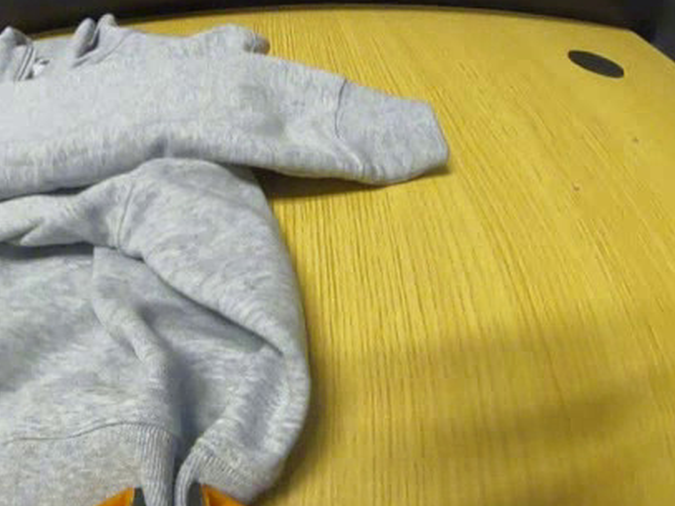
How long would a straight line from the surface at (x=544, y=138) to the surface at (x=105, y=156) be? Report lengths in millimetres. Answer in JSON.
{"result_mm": 269}
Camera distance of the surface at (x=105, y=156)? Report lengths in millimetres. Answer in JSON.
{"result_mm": 220}
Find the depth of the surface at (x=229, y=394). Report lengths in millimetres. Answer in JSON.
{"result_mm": 174}
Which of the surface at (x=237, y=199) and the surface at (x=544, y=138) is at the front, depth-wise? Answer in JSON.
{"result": "surface at (x=237, y=199)"}
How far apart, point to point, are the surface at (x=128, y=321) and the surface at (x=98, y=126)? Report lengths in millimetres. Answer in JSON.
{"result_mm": 109}
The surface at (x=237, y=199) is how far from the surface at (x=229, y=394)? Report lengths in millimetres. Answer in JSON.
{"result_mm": 100}
